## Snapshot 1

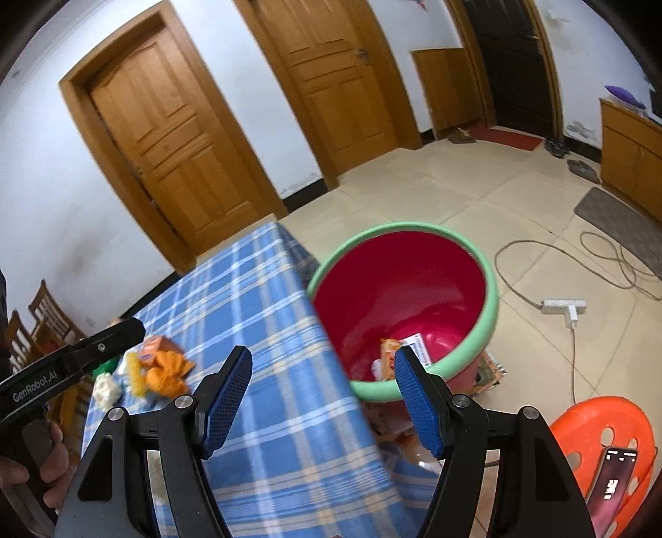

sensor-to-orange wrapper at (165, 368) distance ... 0.264 metres
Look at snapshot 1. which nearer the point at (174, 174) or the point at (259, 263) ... The point at (259, 263)
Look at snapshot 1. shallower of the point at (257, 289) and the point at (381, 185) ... The point at (257, 289)
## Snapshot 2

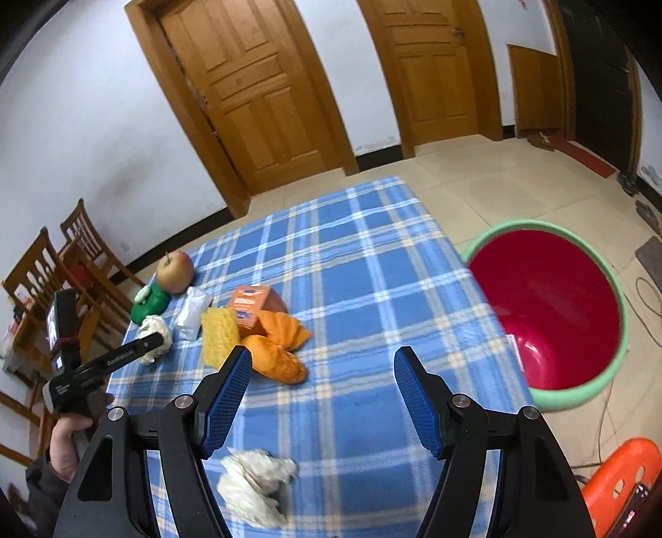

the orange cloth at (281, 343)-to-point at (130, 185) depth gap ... 1.223 metres
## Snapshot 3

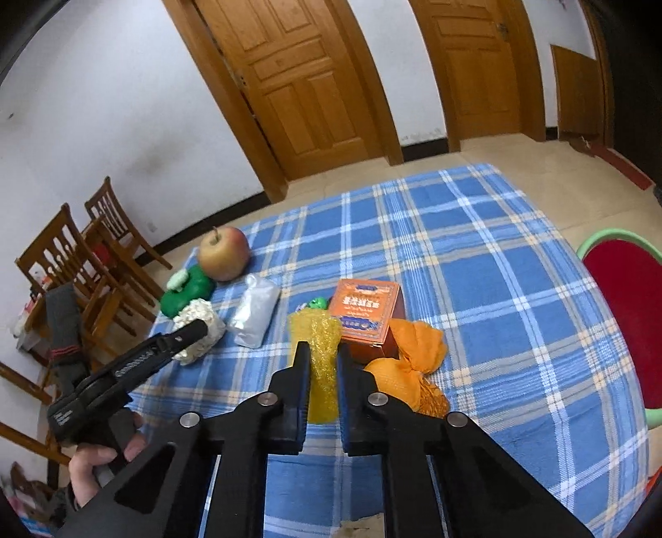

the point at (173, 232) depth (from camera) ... 1.939 metres
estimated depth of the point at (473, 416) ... 0.128 metres
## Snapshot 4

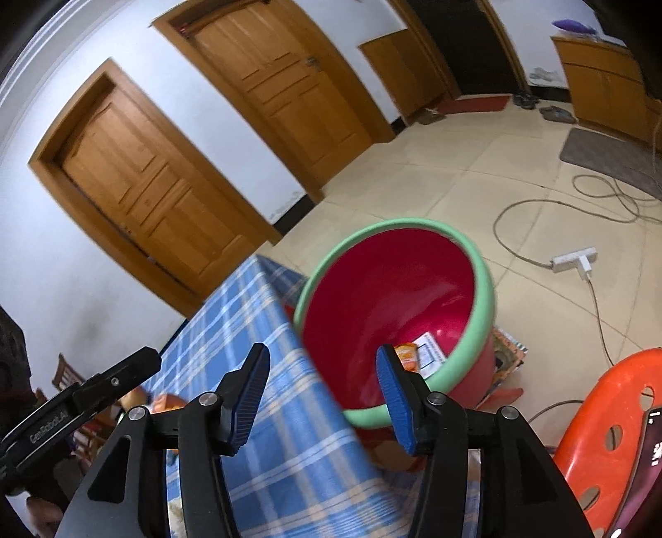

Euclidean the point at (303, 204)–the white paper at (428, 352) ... 1.657 metres
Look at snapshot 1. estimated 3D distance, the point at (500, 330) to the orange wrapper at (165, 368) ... 0.869 metres
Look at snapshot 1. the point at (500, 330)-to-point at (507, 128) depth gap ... 1.068 metres
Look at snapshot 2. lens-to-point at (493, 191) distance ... 1.142 metres
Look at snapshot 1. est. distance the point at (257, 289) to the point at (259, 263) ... 0.067 metres
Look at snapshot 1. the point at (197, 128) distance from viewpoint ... 1.449 metres
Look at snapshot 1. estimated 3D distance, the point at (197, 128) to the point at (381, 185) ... 1.413 metres
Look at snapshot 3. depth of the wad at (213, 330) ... 0.238 metres
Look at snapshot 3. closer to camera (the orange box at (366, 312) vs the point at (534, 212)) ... The orange box at (366, 312)
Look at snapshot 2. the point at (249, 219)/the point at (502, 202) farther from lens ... The point at (249, 219)
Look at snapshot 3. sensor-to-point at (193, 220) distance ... 1.870 metres
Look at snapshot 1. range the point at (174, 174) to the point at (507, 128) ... 3.101 metres
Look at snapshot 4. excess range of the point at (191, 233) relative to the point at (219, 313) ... 1.372 metres
